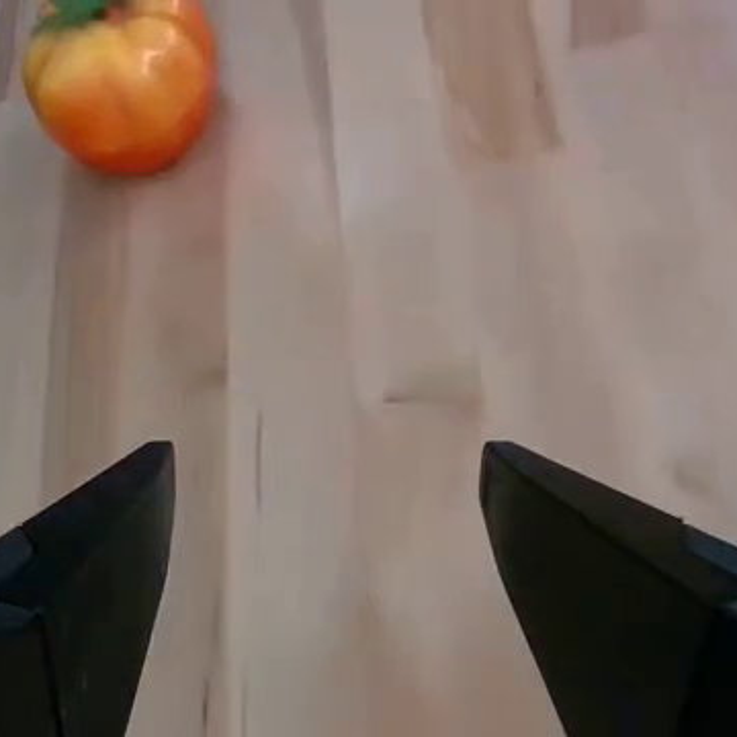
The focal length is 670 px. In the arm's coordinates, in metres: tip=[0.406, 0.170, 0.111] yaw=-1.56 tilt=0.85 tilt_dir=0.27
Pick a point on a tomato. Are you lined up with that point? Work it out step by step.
Tomato: pixel (117, 70)
Going straight down, the gripper lands at: (420, 576)
Error right in the picture: about -0.088 m
Error up in the picture: about 0.173 m
Picture right, in the arm's axes = (cos(yaw), sin(yaw)) = (cos(-1.56), sin(-1.56)) = (0.011, -1.000)
Picture up, in the arm's axes = (-sin(yaw), cos(yaw)) = (1.000, 0.011)
Move = error right * picture right + error up * picture up = -0.088 * (0.011, -1.000) + 0.173 * (1.000, 0.011) = (0.172, 0.090) m
New position = tip + move = (0.406, 0.170) + (0.172, 0.090) = (0.578, 0.260) m
Length of the move = sqrt(0.172^2 + 0.090^2) = 0.194 m
Lined up (within 0.02 m)? 0.194 >= 0.02, so no
